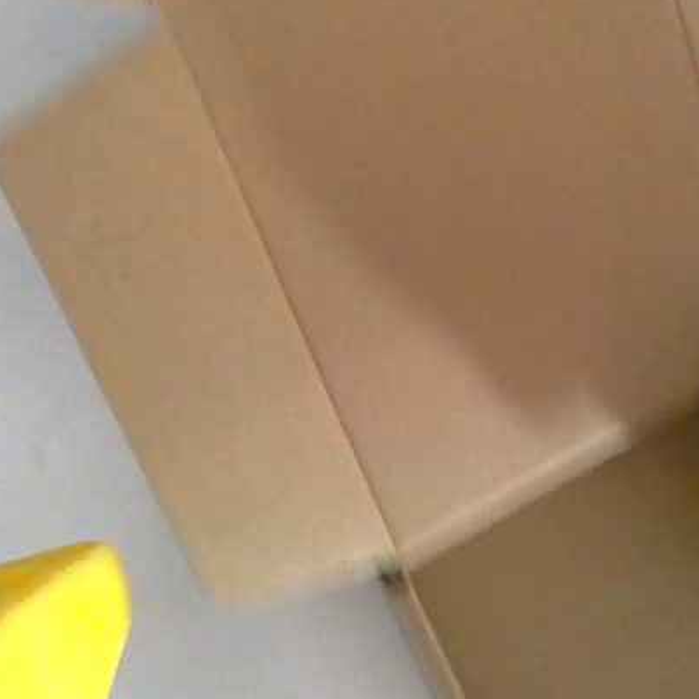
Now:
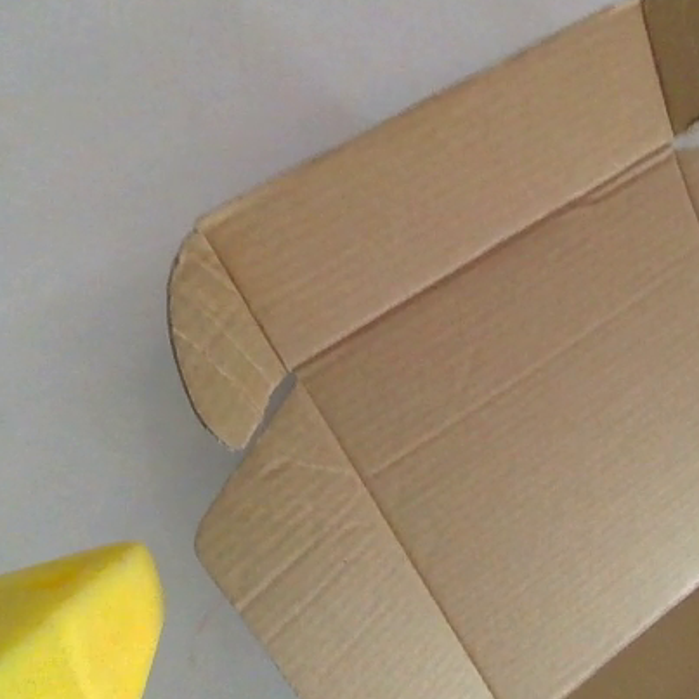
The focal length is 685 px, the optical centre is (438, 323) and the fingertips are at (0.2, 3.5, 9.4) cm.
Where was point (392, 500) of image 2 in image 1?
[264, 197]
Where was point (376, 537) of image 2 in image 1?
[237, 234]
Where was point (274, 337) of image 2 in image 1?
out of view
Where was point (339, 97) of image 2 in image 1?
out of view
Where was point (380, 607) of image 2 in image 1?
[229, 316]
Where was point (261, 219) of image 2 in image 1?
out of view
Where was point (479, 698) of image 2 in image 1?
[354, 490]
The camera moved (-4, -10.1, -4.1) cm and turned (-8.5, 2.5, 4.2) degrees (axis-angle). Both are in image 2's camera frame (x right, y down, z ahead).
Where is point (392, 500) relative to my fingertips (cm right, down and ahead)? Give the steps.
Same point in image 1: (264, 197)
Lens distortion: small
With the camera's turn undone = (264, 197) rotated by (8.5, -2.5, -4.2) degrees = (211, 101)
Parallax in y = 101 - 500 = -399 px
Pixels from centre = 101 - 323 = -222 px
Depth = (focal length × move down - pixels from centre × move ahead) / parallax = (685 × (-10.1) - (-222) × (-4.1)) / (-399) = (-6918.5 - 910.2) / (-399) = -7828.7 / (-399) = 19.6 cm
Right of the camera = (x - centre x) × depth / focal length = (392 - 438) × 19.6 / 685 = -1.3 cm
Down from the camera = (y - centre y) × depth / focal length = (500 - 323) × 19.6 / 685 = 5.1 cm
Offset = (right, down, depth) - fingertips = (-1.3, 5.1, 19.6) - (0.2, 3.5, 9.4) = (-1.5, 1.6, 10.2) cm
Is that point where the fingertips would close? no
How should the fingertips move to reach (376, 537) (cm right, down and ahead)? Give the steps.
Same point in image 1: (237, 234)
Lens distortion: small
With the camera's turn undone = (237, 234) rotated by (8.5, -2.5, -4.2) degrees = (187, 143)
Parallax in y = 143 - 537 = -394 px
Pixels from centre = 143 - 323 = -180 px
Depth = (focal length × move down - pixels from centre × move ahead) / parallax = (685 × (-10.1) - (-180) × (-4.1)) / (-394) = (-6918.5 - 738) / (-394) = -7656.5 / (-394) = 19.4 cm
Right of the camera = (x - centre x) × depth / focal length = (376 - 438) × 19.4 / 685 = -1.8 cm
Down from the camera = (y - centre y) × depth / focal length = (537 - 323) × 19.4 / 685 = 6.1 cm
Offset = (right, down, depth) - fingertips = (-1.8, 6.1, 19.4) - (0.2, 3.5, 9.4) = (-2.0, 2.6, 10.0) cm
Is that point where the fingertips would close? no
